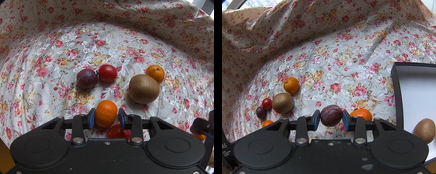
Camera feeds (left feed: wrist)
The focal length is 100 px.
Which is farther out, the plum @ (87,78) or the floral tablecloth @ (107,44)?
The floral tablecloth.
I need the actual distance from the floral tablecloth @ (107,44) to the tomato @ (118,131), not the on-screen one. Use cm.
Approximately 19.8 centimeters.
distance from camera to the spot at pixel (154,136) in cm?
Approximately 5.9 centimeters.
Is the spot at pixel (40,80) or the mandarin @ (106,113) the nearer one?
The mandarin @ (106,113).
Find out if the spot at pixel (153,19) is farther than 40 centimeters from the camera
Nope.
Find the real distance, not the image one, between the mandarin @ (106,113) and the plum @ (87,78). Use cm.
Approximately 6.6 centimeters.
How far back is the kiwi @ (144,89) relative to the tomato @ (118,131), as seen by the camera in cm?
Approximately 2.0 centimeters.
